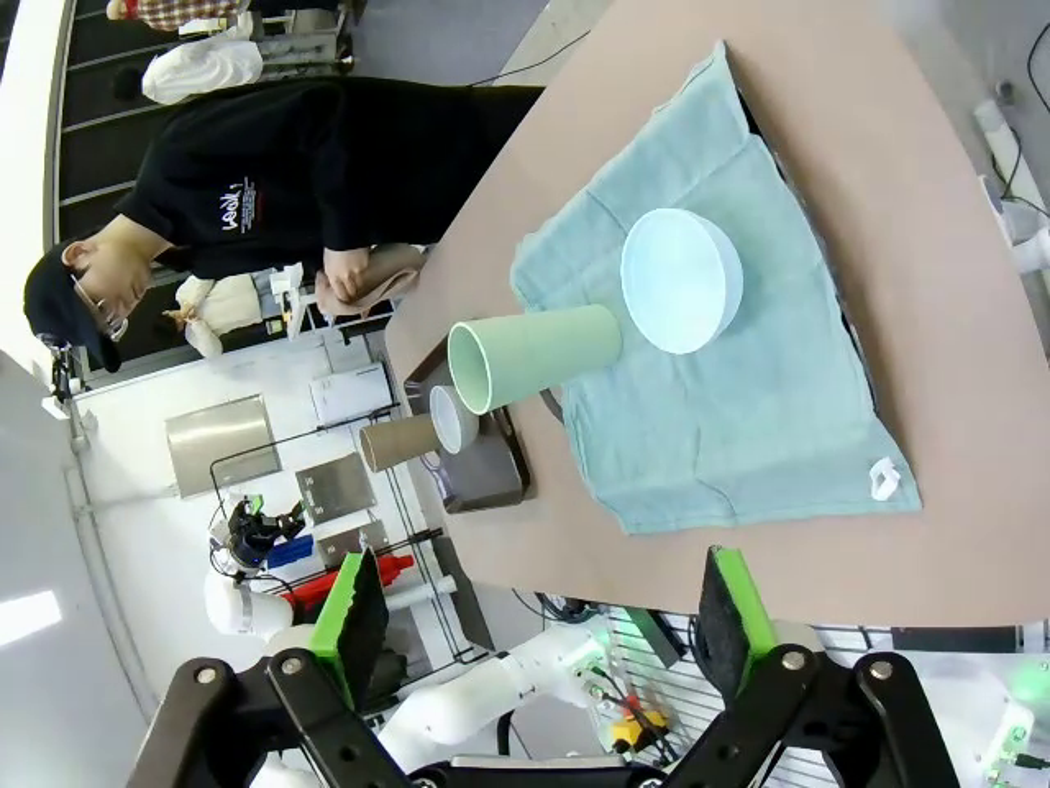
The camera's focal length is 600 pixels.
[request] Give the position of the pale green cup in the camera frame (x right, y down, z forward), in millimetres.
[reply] [-25, -40, 519]
